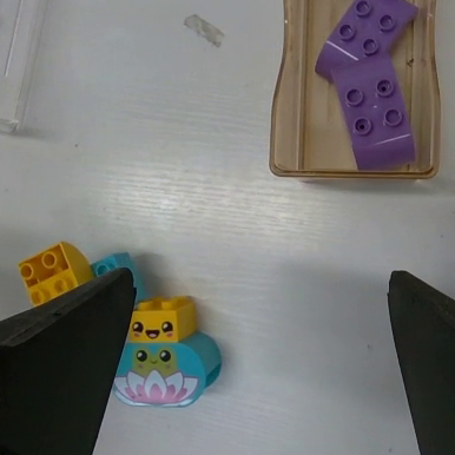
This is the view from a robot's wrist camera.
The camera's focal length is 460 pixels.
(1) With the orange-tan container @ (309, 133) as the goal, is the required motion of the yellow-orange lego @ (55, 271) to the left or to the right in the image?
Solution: Right.
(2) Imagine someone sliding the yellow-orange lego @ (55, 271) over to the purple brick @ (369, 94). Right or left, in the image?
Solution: Right.
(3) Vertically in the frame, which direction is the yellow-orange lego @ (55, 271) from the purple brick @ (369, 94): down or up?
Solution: Down.
